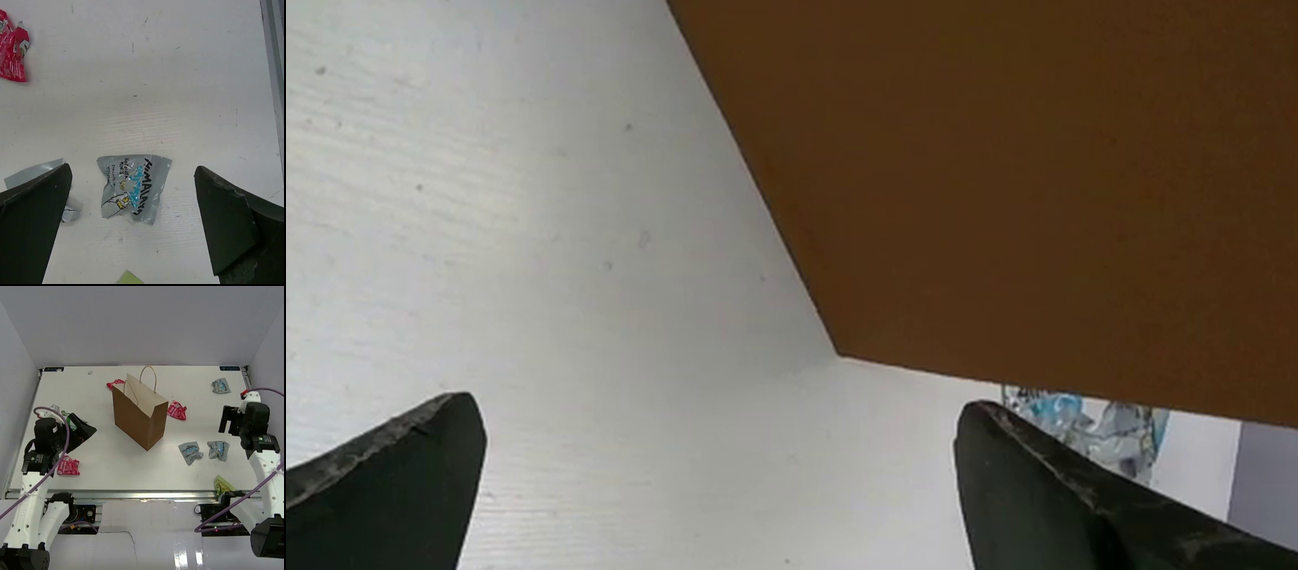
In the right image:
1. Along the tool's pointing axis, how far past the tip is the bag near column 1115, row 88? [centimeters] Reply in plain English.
The forward distance from the fingertips along the approach axis to the bag near column 1115, row 88 is 13.7 cm.
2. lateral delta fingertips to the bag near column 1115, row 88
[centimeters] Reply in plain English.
The side-to-side move that centers the gripper on the bag near column 1115, row 88 is 11.5 cm right.
